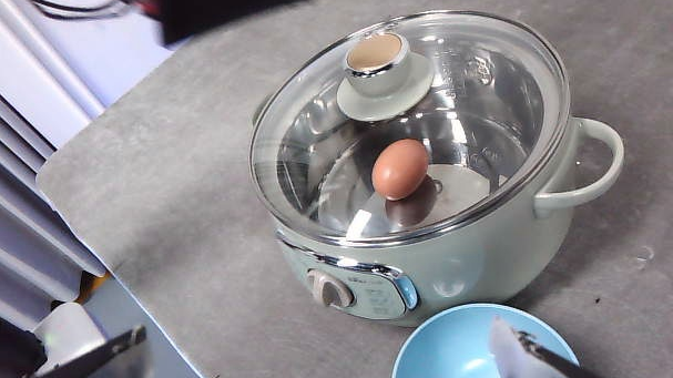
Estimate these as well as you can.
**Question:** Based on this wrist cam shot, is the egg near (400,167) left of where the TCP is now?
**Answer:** No

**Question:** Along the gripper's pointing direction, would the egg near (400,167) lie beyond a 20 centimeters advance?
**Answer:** Yes

